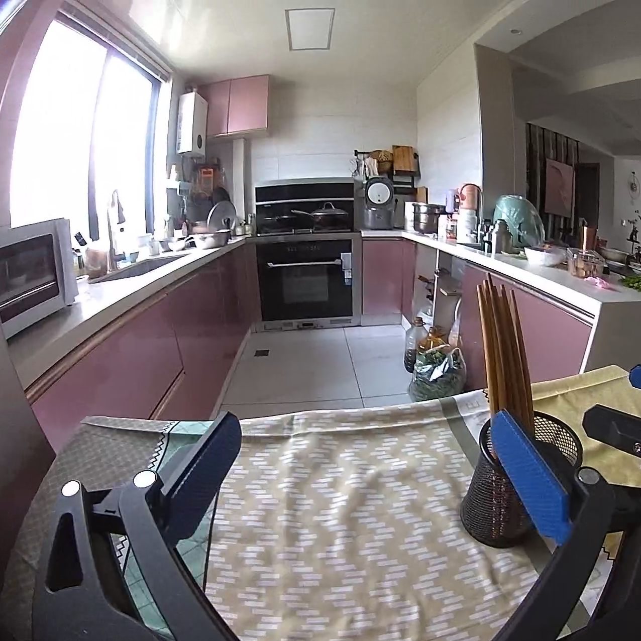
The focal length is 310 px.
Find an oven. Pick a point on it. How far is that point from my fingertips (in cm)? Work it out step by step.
Where the fingertips would meet: pixel (364, 405), depth ≈ 13.1 cm
Oven: pixel (310, 275), depth ≈ 241.8 cm
Forward = object depth - fingertip depth = 241.8 - 13.1 = 228.7 cm
Right of the fingertips ≈ -43.9 cm
Down from the fingertips ≈ -42.7 cm
Straight-line distance = √(forward² + right² + down²) = √(228.7² + (-43.9)² + (-42.7)²) = 236.8 cm
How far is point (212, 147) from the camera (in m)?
2.299
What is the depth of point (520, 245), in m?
1.593
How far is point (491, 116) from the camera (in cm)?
152.4
